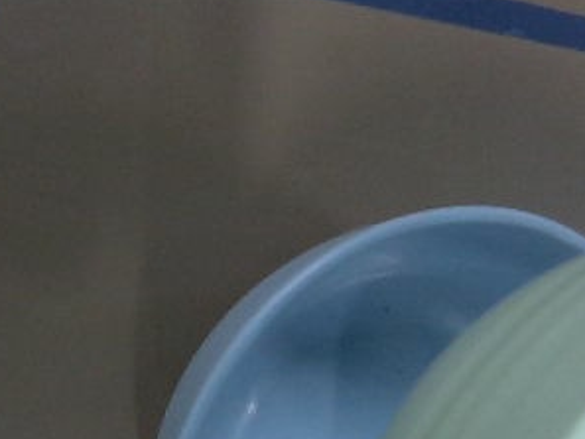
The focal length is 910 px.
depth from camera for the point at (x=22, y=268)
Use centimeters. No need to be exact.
20 cm
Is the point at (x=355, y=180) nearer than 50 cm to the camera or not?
Yes
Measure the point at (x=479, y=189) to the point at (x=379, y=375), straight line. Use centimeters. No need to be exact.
6 cm
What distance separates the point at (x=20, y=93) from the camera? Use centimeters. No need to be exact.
20 cm
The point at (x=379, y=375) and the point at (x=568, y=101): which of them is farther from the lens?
The point at (x=568, y=101)
